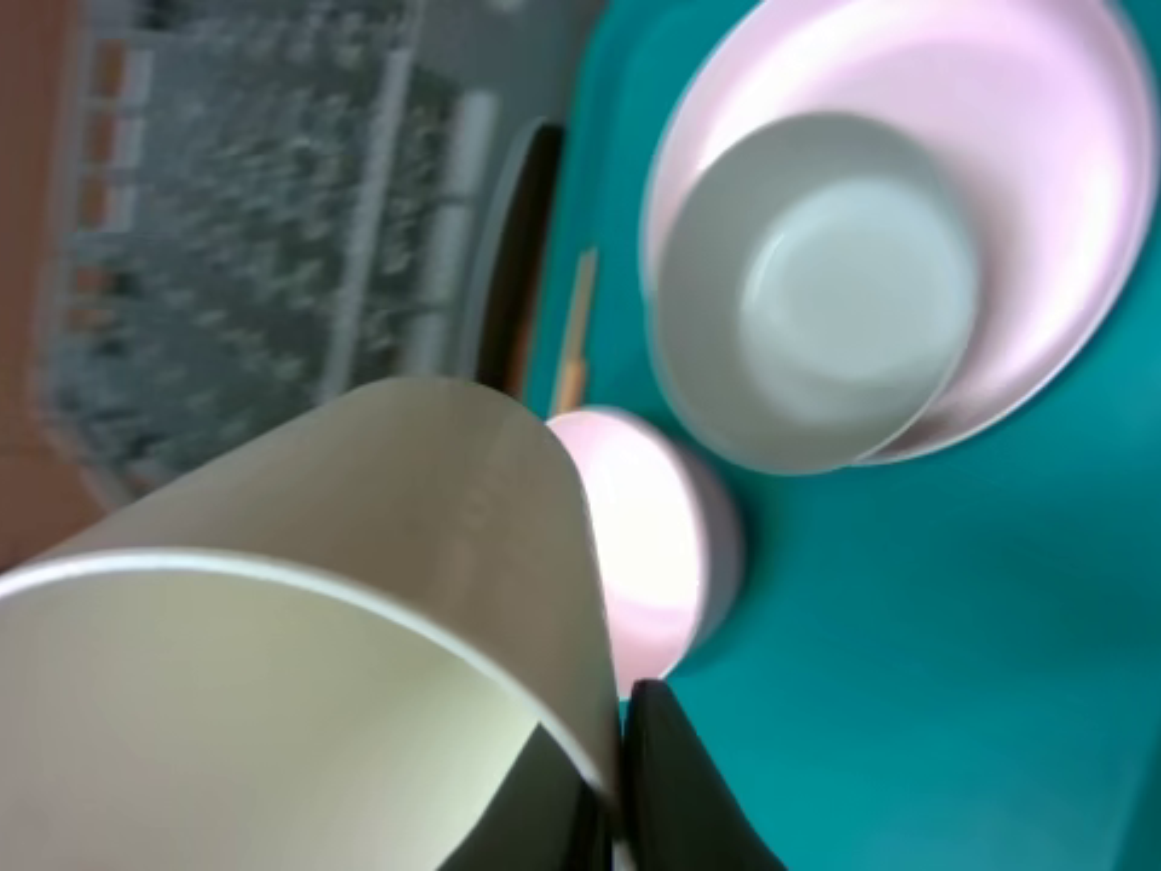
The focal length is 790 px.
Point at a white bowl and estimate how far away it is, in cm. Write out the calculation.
Position in the image: (816, 293)
Edge pixels: (685, 420), (934, 170)
Apparent span = √((934 - 685)² + (420 - 170)²) = 353 px
Physical span ≈ 12.3 cm
Depth = focal length · physical span / apparent span = 790 · 12.3 / 353 = 27.5 cm
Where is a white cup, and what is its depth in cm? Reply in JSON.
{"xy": [245, 690], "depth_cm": 11.6}
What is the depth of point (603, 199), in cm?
38.6
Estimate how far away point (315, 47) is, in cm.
50.8
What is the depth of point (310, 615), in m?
0.13
